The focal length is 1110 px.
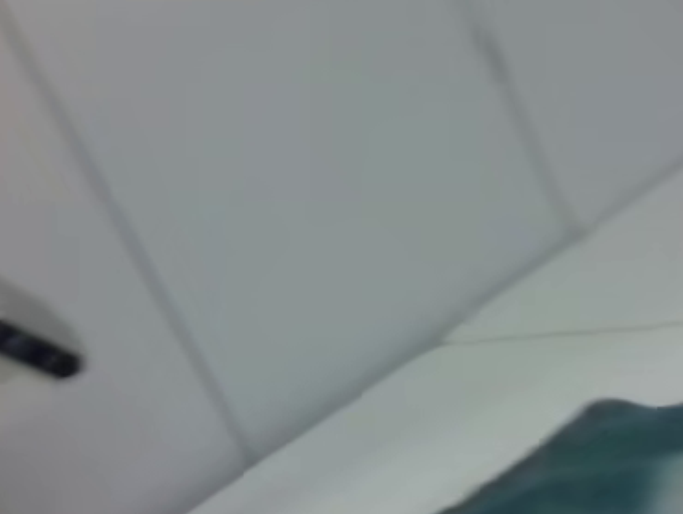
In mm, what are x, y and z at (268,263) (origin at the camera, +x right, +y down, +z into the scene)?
(-63, 6, 967)

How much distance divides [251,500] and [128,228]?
0.791 ft

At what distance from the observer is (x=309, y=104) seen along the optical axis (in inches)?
38.63

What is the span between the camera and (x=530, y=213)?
1083 millimetres

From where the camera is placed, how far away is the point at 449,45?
1.041 metres

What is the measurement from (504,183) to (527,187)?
2.6 cm

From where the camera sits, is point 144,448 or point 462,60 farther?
point 462,60

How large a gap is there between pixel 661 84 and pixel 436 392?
469 millimetres

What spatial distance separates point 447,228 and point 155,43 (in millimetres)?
313

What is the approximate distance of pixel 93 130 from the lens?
0.902 metres

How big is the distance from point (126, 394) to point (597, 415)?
0.419 metres

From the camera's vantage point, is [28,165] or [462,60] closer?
[28,165]

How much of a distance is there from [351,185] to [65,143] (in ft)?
0.825

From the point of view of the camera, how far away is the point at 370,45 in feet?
3.300

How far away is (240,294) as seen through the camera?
956 mm

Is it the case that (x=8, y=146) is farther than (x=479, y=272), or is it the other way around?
(x=479, y=272)

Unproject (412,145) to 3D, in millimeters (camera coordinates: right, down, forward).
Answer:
(65, -102, 1026)

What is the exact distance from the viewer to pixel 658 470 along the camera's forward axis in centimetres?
53.9

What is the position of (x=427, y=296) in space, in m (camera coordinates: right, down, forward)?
(0.080, 0.037, 1.035)

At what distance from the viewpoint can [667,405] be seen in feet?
2.057

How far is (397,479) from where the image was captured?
0.737 meters
